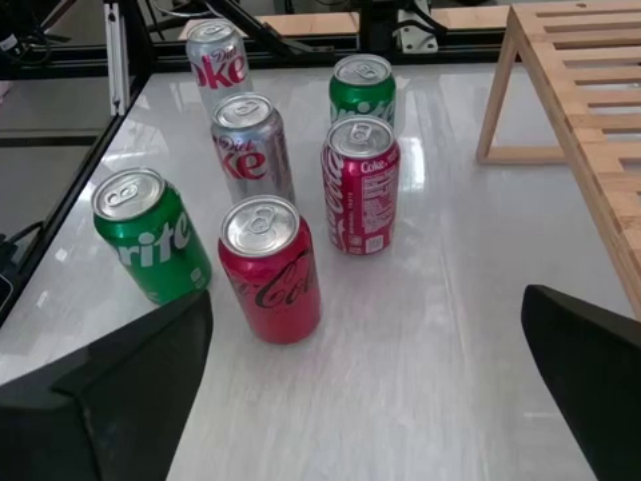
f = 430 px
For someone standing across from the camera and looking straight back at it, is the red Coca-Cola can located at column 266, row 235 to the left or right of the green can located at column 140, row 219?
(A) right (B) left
B
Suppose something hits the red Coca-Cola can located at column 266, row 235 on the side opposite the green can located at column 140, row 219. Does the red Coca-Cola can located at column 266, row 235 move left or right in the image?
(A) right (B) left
B
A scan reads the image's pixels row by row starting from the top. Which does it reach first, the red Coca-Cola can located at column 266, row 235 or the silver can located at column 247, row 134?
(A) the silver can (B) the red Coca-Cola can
A
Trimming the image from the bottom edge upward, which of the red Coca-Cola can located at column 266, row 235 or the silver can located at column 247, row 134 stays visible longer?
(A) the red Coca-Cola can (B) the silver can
B
